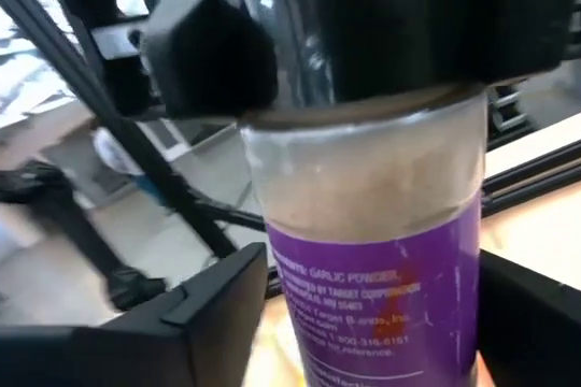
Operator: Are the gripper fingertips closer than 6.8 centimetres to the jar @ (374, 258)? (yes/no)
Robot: yes
